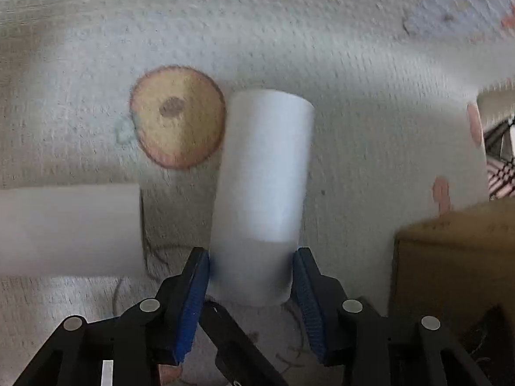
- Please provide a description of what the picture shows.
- A gripper with blue-lined fingers is positioned around a white cylinder on a pale patterned surface, with another white cylindrical object to the left and a brown box-like object at the lower right.
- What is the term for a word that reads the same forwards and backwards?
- Such a word is called a palindrome.
- What depth would a depth sensor at the camera report for the white paper roll seen at (264, 193)?
- 0.117 m.
- Please work out how wide the white paper roll seen at (264, 193) is.
- 0.041 m.
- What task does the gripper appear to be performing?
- Grasping a white cylinder
- Roughly how far is the patterned cloth seen at (304, 5) from the white paper roll seen at (264, 193) in the actual scene?
- 0.143 m.
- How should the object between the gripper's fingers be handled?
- It should be held with gentle, even pressure on both sides to avoid crushing it or letting it slip.
